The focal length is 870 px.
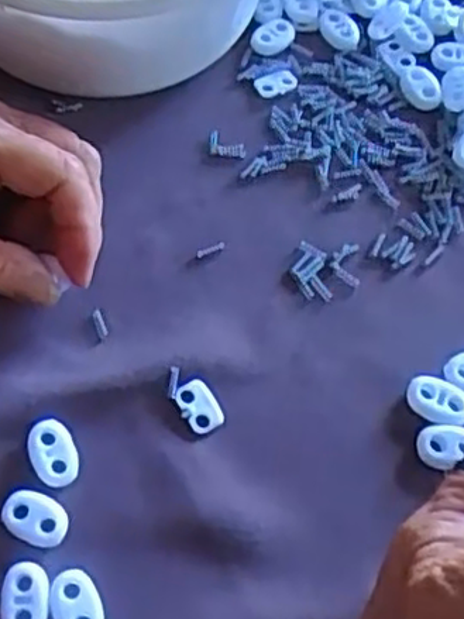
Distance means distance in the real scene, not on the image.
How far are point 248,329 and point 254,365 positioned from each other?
15 millimetres

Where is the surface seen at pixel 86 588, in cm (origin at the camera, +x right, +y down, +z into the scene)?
(-4.7, 8.9, 29.2)

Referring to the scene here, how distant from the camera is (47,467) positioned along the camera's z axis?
0.306 m

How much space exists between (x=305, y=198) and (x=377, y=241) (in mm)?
34

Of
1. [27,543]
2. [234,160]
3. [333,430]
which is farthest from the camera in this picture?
[234,160]

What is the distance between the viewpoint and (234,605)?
0.300 metres

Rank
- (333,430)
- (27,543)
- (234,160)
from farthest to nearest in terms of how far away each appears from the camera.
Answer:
(234,160)
(333,430)
(27,543)

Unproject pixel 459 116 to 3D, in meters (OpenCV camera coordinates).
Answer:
(0.099, -0.085, 0.388)

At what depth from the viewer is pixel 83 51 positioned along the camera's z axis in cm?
33.7

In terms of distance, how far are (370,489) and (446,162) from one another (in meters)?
0.143

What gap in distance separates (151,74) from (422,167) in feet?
0.397

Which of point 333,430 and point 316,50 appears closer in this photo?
point 333,430

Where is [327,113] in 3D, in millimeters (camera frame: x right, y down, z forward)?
(42, -86, 382)

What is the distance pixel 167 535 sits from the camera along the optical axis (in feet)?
1.004

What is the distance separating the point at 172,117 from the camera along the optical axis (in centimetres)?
37.9

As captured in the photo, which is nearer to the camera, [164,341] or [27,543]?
[27,543]

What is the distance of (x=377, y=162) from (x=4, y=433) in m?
0.189

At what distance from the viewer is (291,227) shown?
0.360m

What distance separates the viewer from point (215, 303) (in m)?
0.345

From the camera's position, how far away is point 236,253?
355 millimetres

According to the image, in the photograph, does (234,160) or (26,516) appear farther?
(234,160)

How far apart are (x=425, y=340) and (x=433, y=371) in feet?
0.042

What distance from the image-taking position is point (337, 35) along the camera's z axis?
0.400 m
